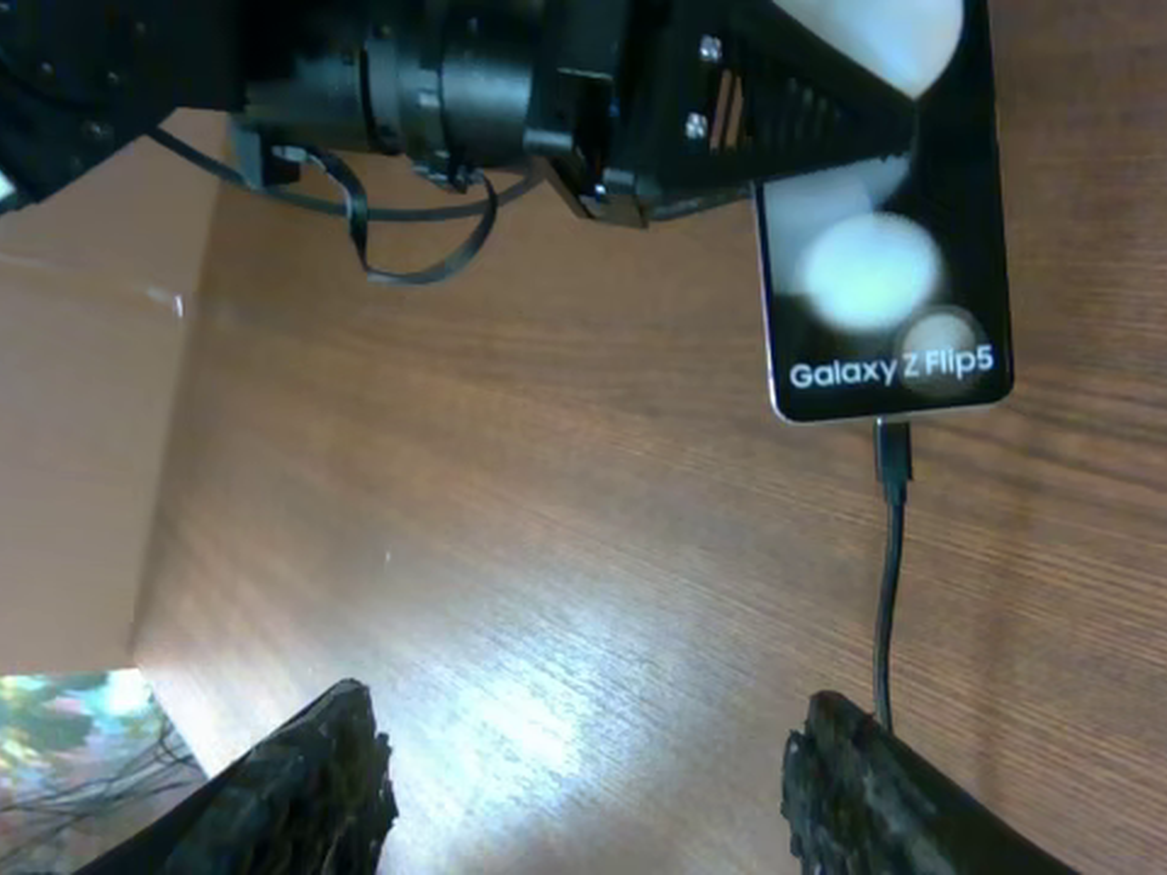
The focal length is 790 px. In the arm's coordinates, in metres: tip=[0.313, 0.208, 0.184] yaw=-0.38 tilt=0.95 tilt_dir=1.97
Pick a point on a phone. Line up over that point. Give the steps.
Phone: at (878, 229)
Where the gripper would land: (1058, 646)
Offset right in the image: about -0.024 m
Offset up in the image: about 0.122 m
Image right, in the arm's axes = (cos(yaw), sin(yaw)) = (cos(-0.38), sin(-0.38)) = (0.929, -0.371)
Image up, in the arm's axes = (-sin(yaw), cos(yaw)) = (0.371, 0.929)
Move = offset right * image right + offset up * image up = -0.024 * (0.929, -0.371) + 0.122 * (0.371, 0.929) = (0.023, 0.122) m
New position = tip + move = (0.313, 0.208) + (0.023, 0.122) = (0.336, 0.330) m
Distance to move = sqrt(0.023^2 + 0.122^2) = 0.124 m
Lined up before moving (within 0.02 m)? 0.124 >= 0.02, so no
